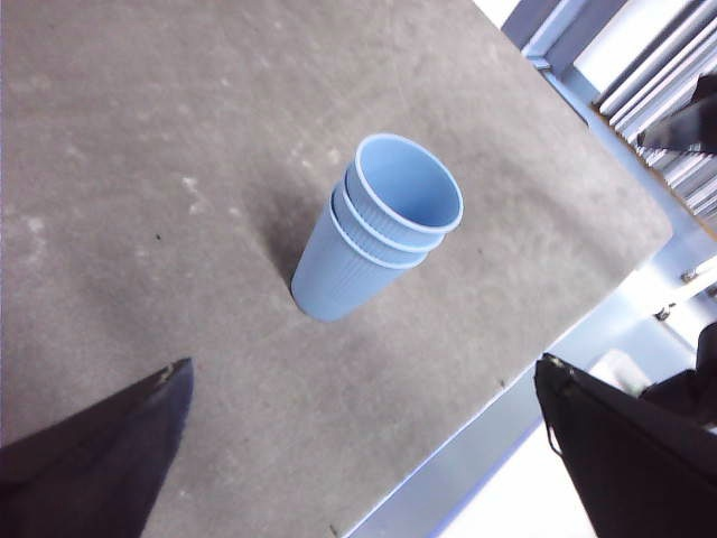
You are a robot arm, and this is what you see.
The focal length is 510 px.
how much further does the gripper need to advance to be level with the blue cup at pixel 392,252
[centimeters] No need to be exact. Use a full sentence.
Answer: The fingertips would draw level with the blue cup at pixel 392,252 after a forward move of 20 cm.
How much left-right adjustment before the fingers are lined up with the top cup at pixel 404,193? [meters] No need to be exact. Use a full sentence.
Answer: Measured left/right from the fingertips, the top cup at pixel 404,193 sits 0.03 m right.
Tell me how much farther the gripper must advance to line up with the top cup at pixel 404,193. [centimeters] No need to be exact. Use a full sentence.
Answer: Moving straight along its axis, the tool tip reaches the level of the top cup at pixel 404,193 after 26 cm.
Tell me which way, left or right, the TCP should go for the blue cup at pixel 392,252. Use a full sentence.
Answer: From the hand's current position, the blue cup at pixel 392,252 is to the right.
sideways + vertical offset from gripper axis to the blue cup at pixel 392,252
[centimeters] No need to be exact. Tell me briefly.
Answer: It's 2 cm right and 3 cm down.
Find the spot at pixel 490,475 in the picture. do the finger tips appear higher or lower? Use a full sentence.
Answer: In the picture, the finger tips appear higher than the spot at pixel 490,475.
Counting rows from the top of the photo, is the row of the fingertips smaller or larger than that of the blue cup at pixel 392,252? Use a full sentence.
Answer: The row number is larger for the fingertips.
